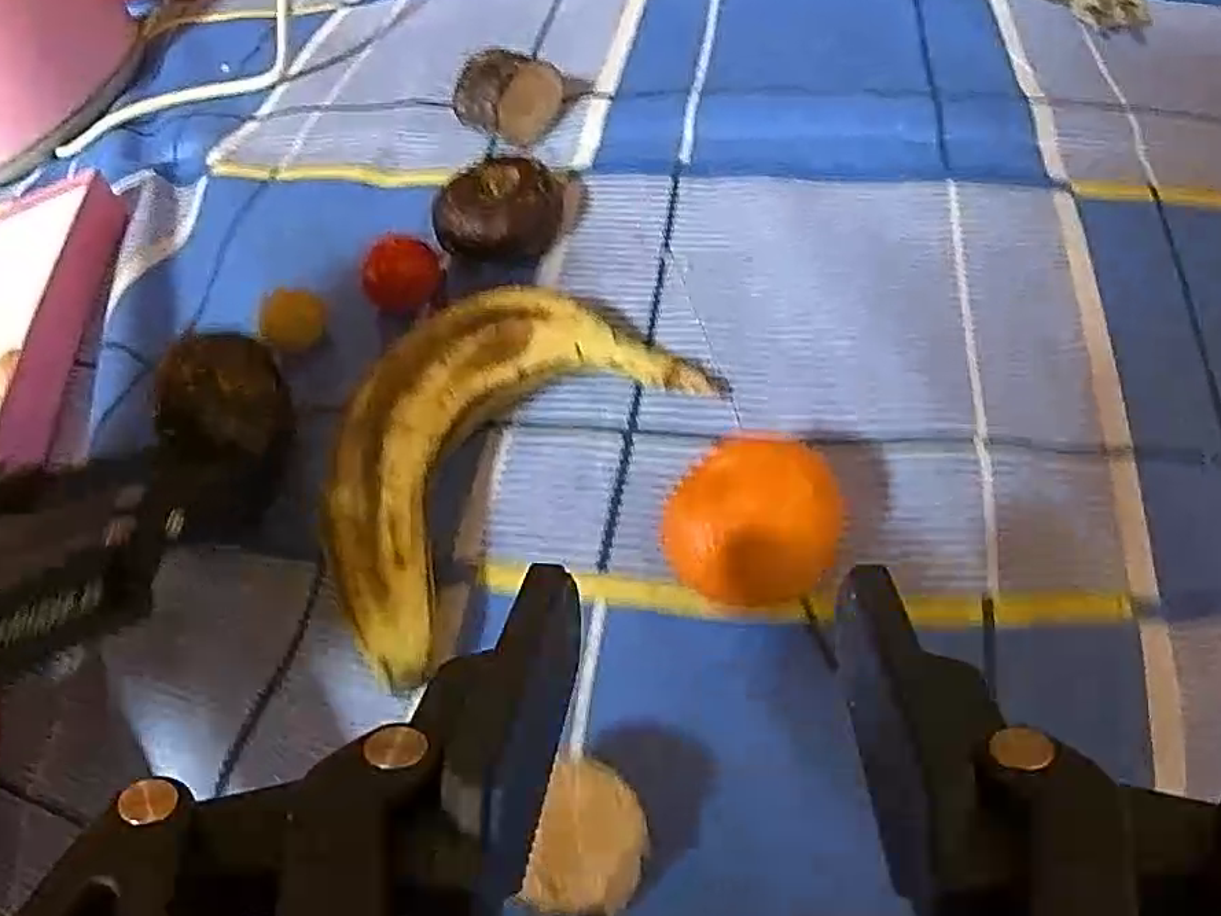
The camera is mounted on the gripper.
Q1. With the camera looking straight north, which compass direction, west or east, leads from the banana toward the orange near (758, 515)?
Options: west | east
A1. east

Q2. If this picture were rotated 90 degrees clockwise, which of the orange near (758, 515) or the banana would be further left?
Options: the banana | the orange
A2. the orange

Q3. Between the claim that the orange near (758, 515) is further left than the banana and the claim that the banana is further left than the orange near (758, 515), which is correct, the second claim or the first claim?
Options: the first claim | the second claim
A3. the second claim

